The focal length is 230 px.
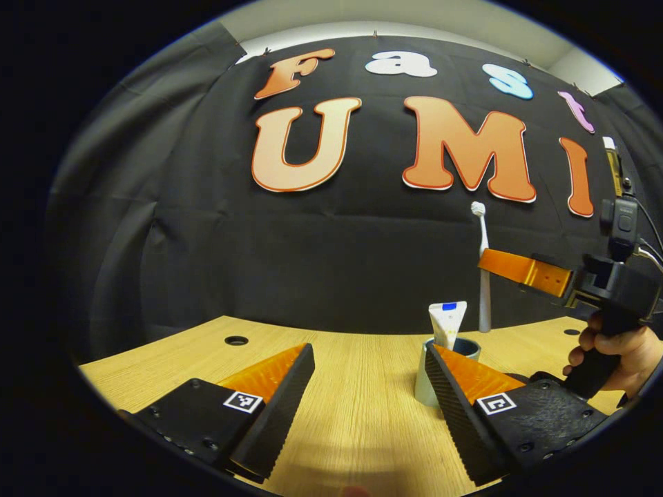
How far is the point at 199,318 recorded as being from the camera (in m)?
0.58

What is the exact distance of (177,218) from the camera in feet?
1.78

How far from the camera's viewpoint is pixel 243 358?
39.7 centimetres

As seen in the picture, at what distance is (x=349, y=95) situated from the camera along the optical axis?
50.2 centimetres

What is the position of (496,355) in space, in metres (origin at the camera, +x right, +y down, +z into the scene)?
(0.357, 0.275, 0.334)

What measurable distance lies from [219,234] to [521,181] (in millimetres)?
884

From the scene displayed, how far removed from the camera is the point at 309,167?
1.739 ft

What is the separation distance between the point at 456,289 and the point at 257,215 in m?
0.56

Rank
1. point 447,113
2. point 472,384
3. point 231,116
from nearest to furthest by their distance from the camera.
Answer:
point 472,384, point 447,113, point 231,116

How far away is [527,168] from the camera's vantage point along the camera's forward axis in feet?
1.29

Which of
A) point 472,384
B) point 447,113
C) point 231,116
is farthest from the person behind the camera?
point 231,116

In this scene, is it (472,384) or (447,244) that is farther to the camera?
(447,244)

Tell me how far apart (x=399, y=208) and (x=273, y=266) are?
1.180ft

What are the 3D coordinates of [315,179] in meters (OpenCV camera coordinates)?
(-0.043, -0.193, 0.526)

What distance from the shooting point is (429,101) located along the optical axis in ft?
1.45

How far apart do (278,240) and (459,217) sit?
1.504ft

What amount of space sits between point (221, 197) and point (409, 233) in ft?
1.83

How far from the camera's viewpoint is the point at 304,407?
251 millimetres

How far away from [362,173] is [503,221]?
39.1 cm

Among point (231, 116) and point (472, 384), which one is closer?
point (472, 384)

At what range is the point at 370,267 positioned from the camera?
51.6cm

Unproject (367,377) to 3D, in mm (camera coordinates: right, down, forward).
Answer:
(57, 270, 337)

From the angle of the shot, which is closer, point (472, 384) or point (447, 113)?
point (472, 384)
